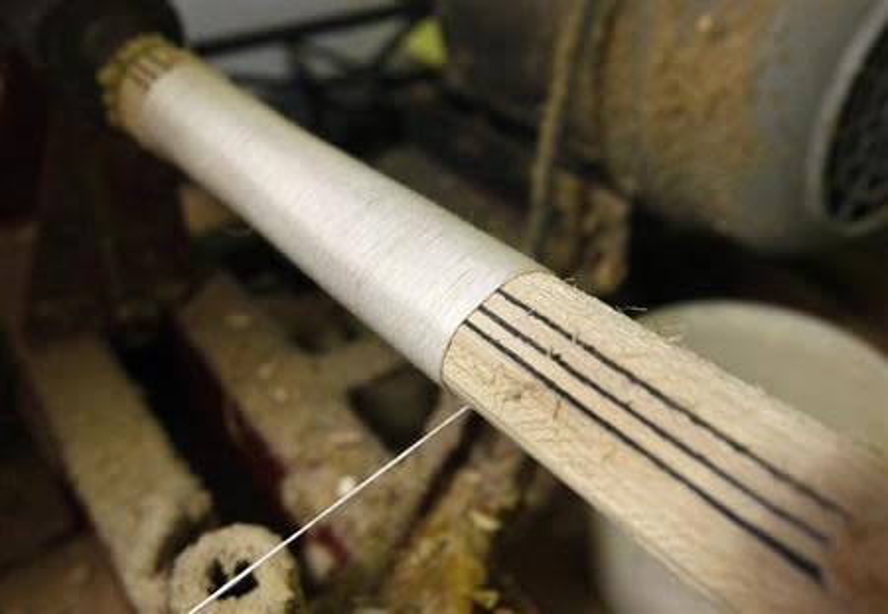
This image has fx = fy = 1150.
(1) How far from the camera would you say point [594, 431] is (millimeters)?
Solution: Approximately 328 mm.
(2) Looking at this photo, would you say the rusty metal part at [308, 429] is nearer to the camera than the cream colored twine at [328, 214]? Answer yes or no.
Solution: no
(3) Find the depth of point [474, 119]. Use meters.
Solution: Somewhere near 0.748 m.
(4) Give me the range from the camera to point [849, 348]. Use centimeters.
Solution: Point [849, 348] sits about 57.3 cm away.
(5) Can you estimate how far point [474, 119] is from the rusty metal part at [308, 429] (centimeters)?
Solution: Roughly 28.1 cm in a straight line.
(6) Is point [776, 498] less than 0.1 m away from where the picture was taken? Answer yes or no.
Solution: no
